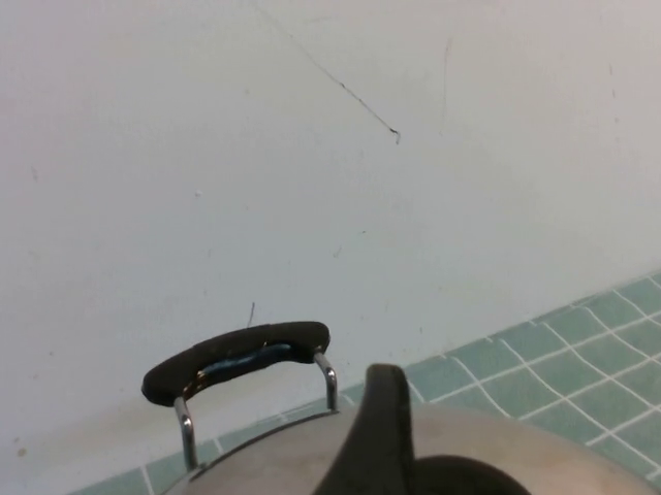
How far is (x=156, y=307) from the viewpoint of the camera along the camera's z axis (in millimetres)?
391

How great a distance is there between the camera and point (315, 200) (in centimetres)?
40.6

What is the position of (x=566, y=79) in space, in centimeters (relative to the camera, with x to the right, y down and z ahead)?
(17.2, -12.7, 45.2)

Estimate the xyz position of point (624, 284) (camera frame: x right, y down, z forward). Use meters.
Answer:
(0.292, 0.028, 0.618)

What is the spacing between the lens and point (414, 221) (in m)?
0.45

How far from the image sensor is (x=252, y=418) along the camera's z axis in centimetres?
46.8

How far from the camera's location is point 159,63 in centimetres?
32.6

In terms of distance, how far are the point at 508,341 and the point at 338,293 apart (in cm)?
21.2

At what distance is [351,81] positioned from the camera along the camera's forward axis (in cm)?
38.0

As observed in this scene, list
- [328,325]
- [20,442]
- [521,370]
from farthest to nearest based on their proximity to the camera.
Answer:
[521,370] → [328,325] → [20,442]

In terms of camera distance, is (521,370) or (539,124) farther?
(521,370)

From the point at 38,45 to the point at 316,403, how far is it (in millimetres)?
316

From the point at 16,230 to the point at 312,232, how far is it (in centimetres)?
17.6

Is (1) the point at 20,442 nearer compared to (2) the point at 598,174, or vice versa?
(1) the point at 20,442

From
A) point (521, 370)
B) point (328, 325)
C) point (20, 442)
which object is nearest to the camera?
point (20, 442)

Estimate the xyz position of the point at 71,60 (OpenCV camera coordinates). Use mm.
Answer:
(-124, -95, 306)

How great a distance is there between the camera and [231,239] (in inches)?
15.46

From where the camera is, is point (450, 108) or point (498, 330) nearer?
point (450, 108)

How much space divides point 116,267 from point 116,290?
15 millimetres

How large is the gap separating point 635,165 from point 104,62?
1.429 feet

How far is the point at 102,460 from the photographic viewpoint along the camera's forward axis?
0.43 m

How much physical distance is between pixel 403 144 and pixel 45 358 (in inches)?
10.23

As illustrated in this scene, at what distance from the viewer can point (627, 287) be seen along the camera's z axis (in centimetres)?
62.9
